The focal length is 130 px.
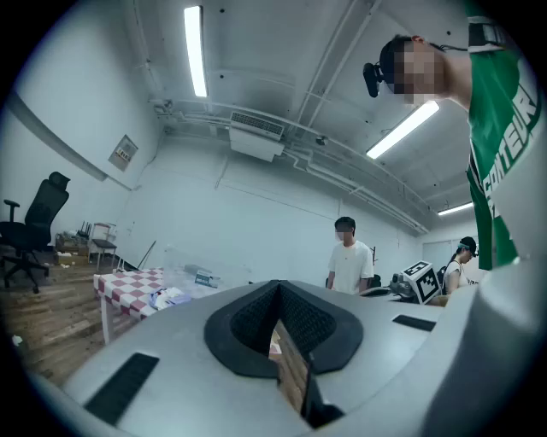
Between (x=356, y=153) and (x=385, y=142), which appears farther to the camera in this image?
(x=356, y=153)

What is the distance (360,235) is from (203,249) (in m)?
3.311

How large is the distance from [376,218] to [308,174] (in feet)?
7.385

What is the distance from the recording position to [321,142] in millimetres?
1668

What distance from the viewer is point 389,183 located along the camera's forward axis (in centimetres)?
263.9

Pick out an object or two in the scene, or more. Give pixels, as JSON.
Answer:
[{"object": "white shirt", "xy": [349, 264]}]

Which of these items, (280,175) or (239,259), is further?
(280,175)

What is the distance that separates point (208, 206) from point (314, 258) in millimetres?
2225

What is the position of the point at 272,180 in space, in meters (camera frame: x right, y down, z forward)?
(-0.076, -0.772, 2.560)

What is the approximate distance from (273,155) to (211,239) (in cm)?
186.8

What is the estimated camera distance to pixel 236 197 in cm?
232.5

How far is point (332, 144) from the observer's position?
7.757 ft

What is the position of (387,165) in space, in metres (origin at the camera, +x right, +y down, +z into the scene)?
(2.754, -1.320, 2.465)

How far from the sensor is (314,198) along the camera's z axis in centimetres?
268.7

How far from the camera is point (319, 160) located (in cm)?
245.1

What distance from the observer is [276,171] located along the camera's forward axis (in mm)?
2621

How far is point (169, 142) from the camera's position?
220.7 centimetres

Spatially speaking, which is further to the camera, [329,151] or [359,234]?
[359,234]
